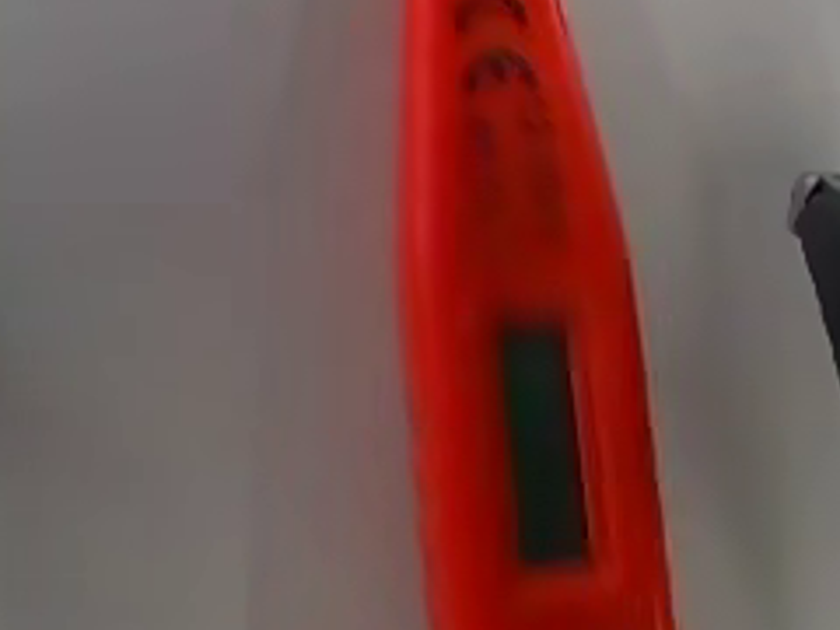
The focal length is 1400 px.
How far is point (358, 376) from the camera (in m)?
0.103
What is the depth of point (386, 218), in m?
0.105
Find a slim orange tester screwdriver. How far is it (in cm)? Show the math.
Position in the image: (523, 348)
Opposite edges: (399, 232), (615, 208)
Size in the image = √((615 − 399)² + (232 − 208)²) = 217 px
Physical size ≈ 1.5 cm
Distance from the camera = focal length × physical size ÷ size in the image = 1400 × 1.5 ÷ 217 = 9.7 cm
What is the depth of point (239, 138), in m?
0.105
